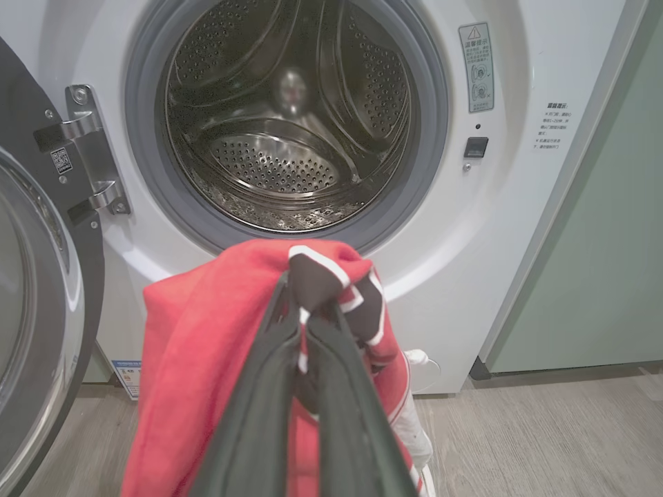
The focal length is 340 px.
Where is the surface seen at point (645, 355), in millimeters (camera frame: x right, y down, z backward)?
(590, 202, -650)

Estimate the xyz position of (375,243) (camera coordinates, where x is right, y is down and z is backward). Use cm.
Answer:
(5.7, -0.7, -44.9)

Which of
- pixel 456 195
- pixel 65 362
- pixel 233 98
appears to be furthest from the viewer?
pixel 233 98

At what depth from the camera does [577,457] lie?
59.5 cm

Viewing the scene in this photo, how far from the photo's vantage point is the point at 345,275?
100mm

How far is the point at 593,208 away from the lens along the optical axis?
1.398 feet

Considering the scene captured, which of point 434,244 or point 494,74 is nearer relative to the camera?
point 494,74

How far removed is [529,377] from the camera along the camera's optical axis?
726 millimetres

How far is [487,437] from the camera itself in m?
0.615

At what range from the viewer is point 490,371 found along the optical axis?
62.2cm

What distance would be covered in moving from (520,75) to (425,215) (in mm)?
174

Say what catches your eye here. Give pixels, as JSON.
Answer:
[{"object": "red jersey", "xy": [197, 345]}]

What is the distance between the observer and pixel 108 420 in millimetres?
611

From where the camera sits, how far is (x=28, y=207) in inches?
8.67

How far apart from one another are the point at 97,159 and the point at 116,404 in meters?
0.523

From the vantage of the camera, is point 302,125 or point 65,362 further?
point 302,125

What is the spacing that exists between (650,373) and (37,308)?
1068 millimetres

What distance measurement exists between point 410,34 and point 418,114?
77mm
